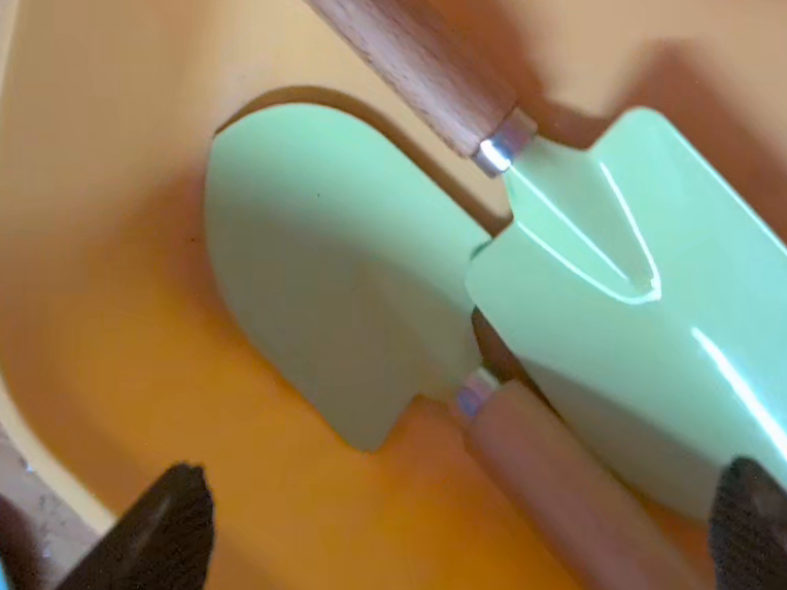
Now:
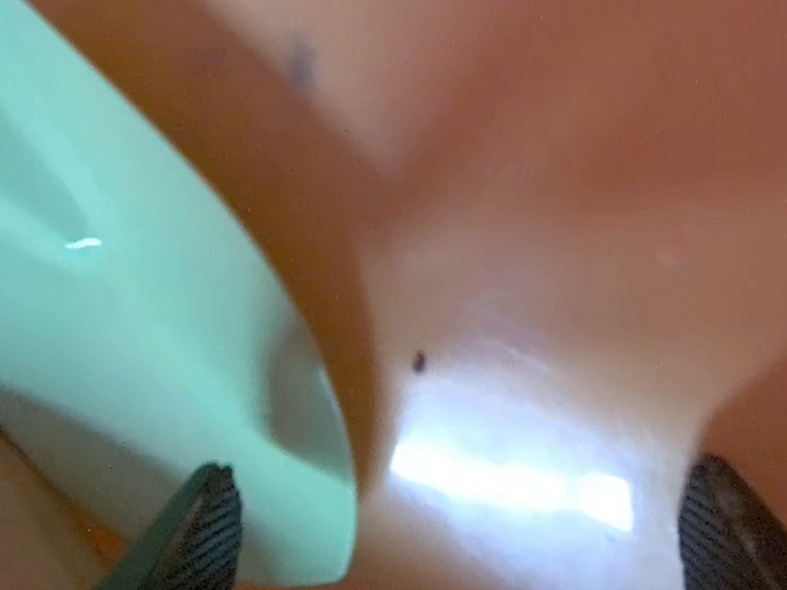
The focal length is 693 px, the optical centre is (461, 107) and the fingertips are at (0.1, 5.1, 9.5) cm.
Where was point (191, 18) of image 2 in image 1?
[756, 151]
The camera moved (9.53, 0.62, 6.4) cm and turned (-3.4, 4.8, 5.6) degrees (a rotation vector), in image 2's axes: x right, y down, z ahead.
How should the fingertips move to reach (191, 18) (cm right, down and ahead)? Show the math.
Same point in image 1: (756, 151)
Lens distortion: small
With the camera's turn undone = (756, 151) rotated by (3.4, -4.8, -5.6) degrees = (690, 84)
Parallax in x = 690 - 191 = 499 px
Pixels from centre = 690 - 461 = 229 px
Depth = (focal length * move right - pixels from centre * move ahead) / parallax = (693 * 9.53 - 229 * 6.4) / 499 = (6604.29 - 1465.6) / 499 = 5138.69 / 499 = 10.3 cm
Right of the camera = (x - centre x) * depth / focal length = (191 - 461) * 10.3 / 693 = -4.0 cm
Down from the camera = (y - centre y) * depth / focal length = (18 - 107) * 10.3 / 693 = -1.3 cm
Offset = (right, down, depth) - fingertips = (-4.0, -1.3, 10.3) - (0.1, 5.1, 9.5) = (-4.1, -6.4, 0.8) cm
Would the fingertips close on that exact spot? no
